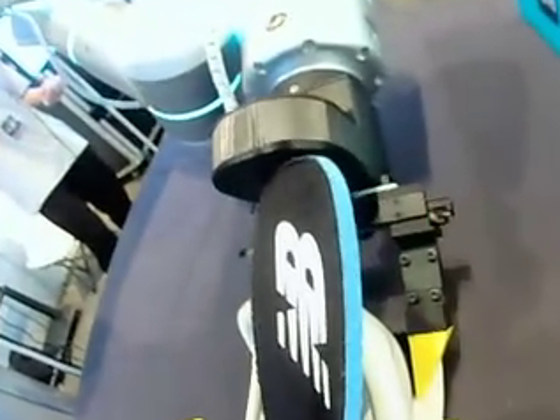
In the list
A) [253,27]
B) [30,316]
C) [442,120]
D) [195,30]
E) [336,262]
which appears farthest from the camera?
[30,316]

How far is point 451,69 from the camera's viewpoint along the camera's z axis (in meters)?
0.365

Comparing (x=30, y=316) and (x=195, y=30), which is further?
(x=30, y=316)

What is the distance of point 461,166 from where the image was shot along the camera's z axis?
0.913 feet

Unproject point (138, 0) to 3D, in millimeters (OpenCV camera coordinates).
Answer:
(-126, -189, 273)

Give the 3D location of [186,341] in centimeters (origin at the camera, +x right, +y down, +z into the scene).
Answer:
(-9.3, 12.3, 33.6)

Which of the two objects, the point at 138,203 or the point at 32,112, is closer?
the point at 138,203

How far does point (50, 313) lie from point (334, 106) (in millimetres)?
2863

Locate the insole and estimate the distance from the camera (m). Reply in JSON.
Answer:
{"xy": [306, 369], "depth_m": 0.113}

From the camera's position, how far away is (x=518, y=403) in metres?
0.155

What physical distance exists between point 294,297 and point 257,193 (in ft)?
0.254

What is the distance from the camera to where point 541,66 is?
29.8 cm

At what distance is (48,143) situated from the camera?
4.069 feet

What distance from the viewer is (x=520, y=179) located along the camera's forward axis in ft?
0.793

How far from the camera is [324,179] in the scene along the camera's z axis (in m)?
0.114

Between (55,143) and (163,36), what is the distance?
128.6cm

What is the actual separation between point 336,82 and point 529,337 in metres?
0.187

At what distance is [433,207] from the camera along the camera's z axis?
0.179 metres
